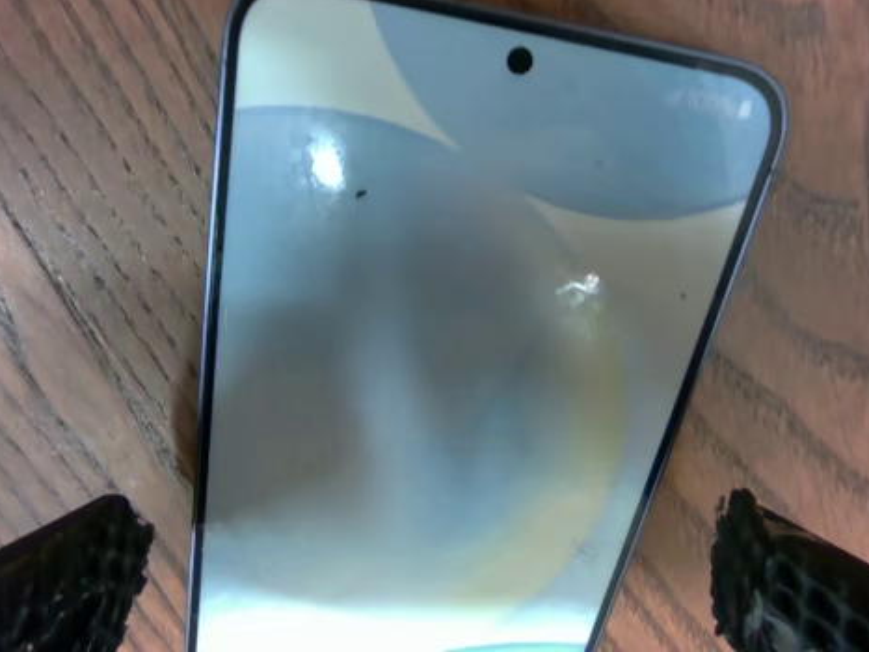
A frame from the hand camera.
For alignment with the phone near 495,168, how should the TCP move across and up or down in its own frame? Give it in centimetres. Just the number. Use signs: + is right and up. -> [0.9, 5.4]
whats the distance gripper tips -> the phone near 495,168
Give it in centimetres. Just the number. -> 5.6
